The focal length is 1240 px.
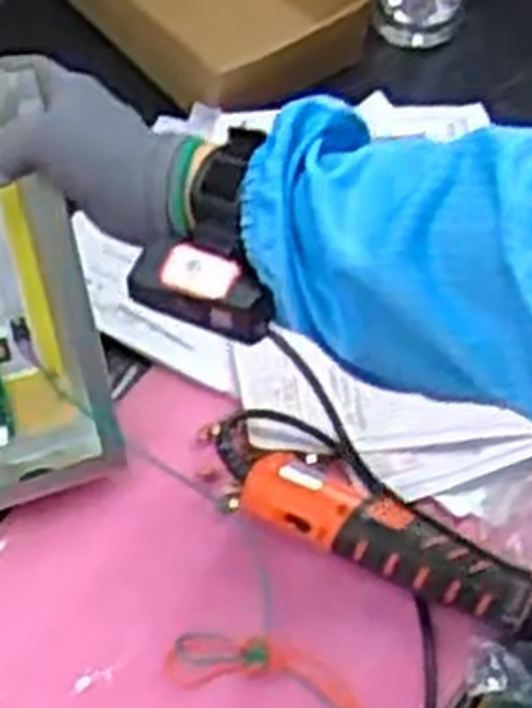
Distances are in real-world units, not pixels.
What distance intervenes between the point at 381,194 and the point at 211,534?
265mm

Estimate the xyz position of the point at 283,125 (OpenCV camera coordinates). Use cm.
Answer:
(0.7, -10.4, 59.6)

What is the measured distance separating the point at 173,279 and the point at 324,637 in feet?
0.782

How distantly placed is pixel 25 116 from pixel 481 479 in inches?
13.86

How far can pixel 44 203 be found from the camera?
26.64 inches

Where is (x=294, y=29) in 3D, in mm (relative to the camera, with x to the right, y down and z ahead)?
(24, -292, 1185)

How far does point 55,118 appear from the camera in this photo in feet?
2.169

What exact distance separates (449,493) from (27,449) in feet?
0.873

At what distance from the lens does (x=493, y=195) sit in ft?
1.724

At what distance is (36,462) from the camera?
2.565 ft

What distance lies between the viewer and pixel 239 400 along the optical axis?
2.669ft

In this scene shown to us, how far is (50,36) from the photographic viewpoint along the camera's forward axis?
105.0 centimetres

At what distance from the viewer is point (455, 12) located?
1.059 meters

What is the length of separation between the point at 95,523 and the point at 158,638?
8.6 centimetres

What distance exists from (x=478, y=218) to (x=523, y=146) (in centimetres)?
3.3

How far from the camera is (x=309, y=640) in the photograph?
0.711 metres

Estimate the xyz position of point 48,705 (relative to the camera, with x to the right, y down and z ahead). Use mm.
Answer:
(-123, 198, 680)

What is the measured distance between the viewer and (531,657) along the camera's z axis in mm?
716
